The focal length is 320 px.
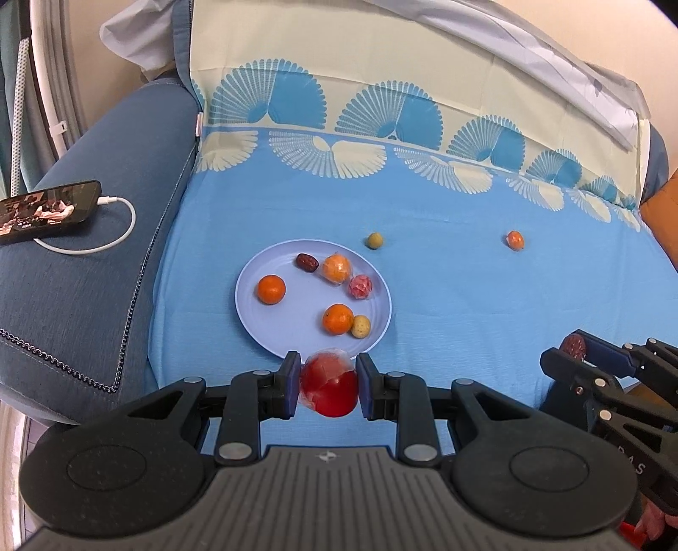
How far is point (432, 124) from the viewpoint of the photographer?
26.76 inches

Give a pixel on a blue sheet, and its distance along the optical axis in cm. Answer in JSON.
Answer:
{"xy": [466, 305], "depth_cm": 44.5}

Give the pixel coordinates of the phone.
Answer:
(49,211)

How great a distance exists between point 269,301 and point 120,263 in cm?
18.8

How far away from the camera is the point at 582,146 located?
70.9 centimetres

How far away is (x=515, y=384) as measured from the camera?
0.367 m

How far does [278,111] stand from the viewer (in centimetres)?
61.5

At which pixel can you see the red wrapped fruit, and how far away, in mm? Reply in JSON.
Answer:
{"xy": [331, 386], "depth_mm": 132}

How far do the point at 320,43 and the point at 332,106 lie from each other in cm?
15.4

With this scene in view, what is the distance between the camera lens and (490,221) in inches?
23.49

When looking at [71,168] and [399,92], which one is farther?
[399,92]

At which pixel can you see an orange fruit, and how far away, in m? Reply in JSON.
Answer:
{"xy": [515, 240], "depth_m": 0.546}

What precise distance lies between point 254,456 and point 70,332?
25.3 centimetres

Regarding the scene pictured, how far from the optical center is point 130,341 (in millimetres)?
284

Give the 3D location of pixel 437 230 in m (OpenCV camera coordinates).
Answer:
(0.197, -0.095, 0.549)

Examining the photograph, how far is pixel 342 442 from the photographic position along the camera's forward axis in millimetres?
299

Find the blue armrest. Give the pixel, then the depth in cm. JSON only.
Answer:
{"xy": [76, 297], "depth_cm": 21.8}

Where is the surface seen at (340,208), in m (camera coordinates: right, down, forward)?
(0.018, -0.131, 0.549)

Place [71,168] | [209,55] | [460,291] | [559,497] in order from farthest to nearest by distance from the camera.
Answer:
[209,55] → [460,291] → [71,168] → [559,497]

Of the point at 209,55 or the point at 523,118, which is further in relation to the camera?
the point at 523,118

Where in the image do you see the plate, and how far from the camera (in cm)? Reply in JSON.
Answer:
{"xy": [254, 293], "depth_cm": 39.5}

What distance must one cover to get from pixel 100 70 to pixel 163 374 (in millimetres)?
927

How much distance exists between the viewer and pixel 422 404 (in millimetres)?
82
